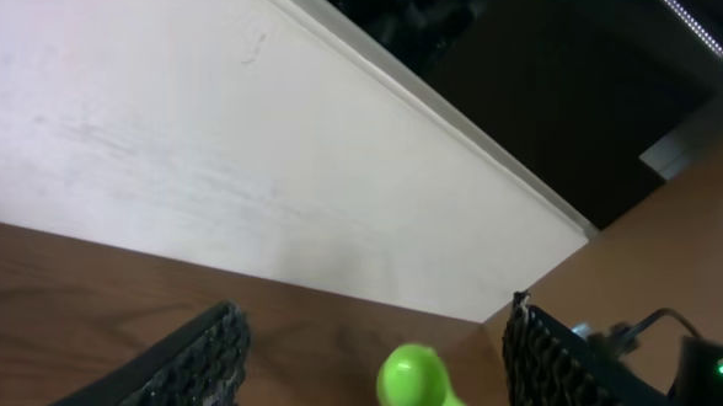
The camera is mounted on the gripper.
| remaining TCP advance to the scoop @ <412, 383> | 9 cm |
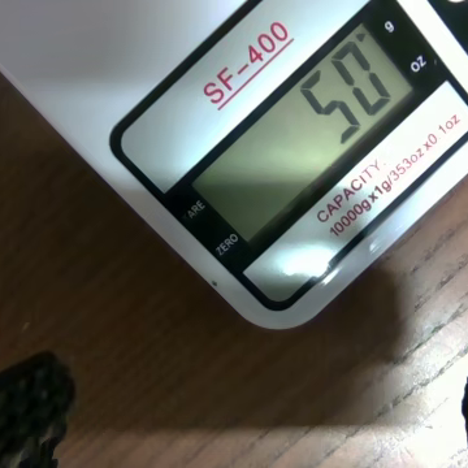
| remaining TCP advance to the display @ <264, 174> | 2 cm |
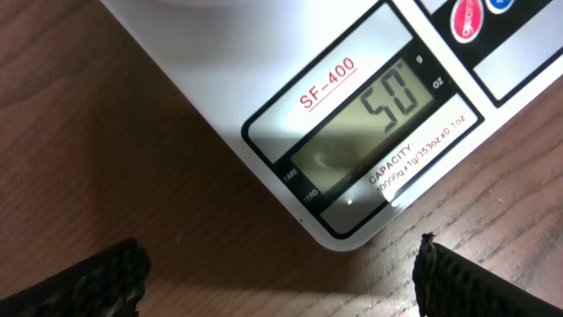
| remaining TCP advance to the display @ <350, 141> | 2 cm |
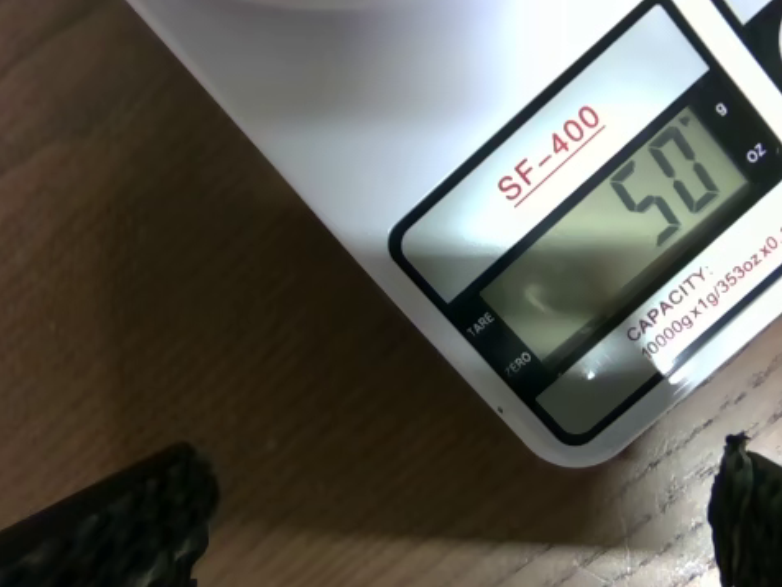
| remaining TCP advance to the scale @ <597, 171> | 3 cm |
